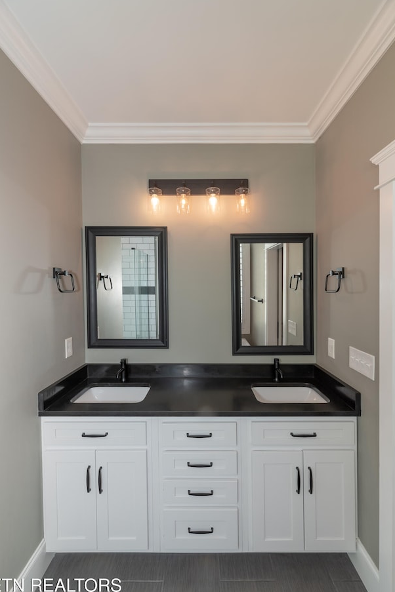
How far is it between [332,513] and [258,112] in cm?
250

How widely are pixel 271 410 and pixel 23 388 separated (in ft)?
4.38

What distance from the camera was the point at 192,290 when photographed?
2.43 metres

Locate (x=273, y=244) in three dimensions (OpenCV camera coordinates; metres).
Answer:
(0.57, -0.39, 2.42)

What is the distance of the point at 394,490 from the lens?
4.72ft

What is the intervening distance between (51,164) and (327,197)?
5.85ft

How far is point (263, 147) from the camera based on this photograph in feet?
7.81

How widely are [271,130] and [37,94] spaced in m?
1.52

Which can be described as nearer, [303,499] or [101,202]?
[303,499]

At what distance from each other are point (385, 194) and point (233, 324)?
1303 millimetres

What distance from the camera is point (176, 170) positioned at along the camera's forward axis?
2398mm

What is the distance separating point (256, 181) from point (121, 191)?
3.35 feet

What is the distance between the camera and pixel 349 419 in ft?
5.83

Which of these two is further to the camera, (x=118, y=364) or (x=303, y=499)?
(x=118, y=364)

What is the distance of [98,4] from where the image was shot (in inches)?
52.7

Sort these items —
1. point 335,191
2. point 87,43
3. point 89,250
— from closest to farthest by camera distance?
point 87,43 < point 335,191 < point 89,250

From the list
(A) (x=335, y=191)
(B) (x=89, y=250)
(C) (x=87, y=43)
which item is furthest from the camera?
(B) (x=89, y=250)

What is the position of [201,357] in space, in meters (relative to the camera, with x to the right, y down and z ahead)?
(0.03, 0.47, 2.44)

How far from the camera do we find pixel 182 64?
169cm

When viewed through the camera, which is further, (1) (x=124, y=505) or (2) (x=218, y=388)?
(2) (x=218, y=388)

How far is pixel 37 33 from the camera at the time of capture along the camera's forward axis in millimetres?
1490

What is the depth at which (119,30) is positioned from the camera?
1.47m

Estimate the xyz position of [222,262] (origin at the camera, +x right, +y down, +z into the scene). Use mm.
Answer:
(187, -253, 2417)
